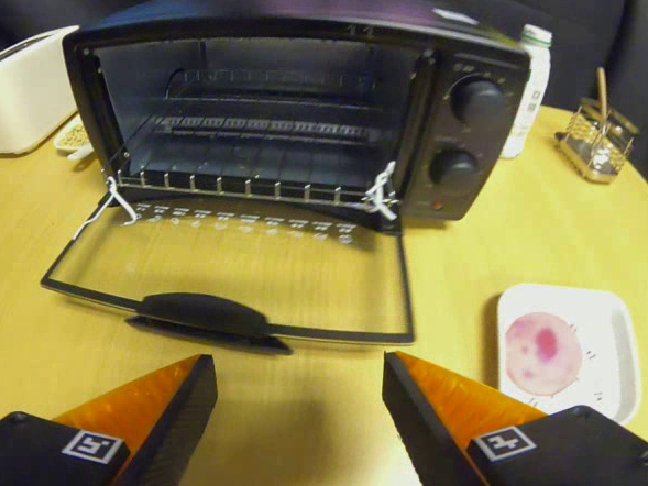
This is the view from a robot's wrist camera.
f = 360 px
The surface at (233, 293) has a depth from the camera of 10.9in.
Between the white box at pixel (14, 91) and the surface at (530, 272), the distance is 25.6in.
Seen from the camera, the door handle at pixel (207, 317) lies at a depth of 8.4in.
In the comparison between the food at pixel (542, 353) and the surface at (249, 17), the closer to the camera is the surface at (249, 17).
